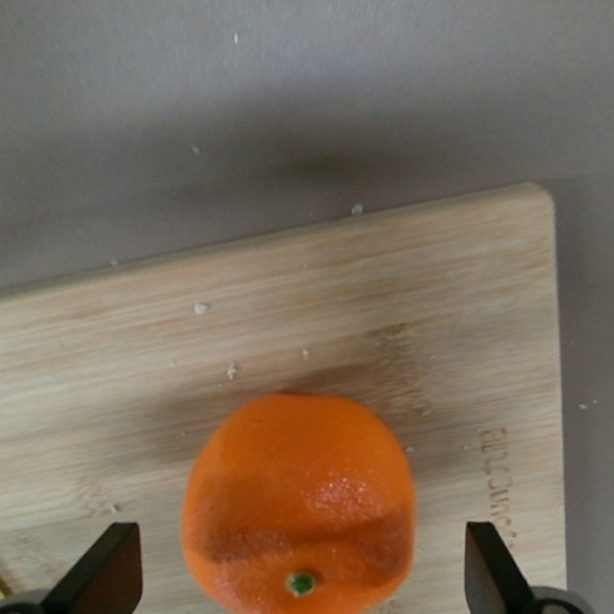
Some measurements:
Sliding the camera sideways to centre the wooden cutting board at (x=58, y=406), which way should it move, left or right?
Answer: Left
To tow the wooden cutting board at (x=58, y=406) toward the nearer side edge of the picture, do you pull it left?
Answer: Yes
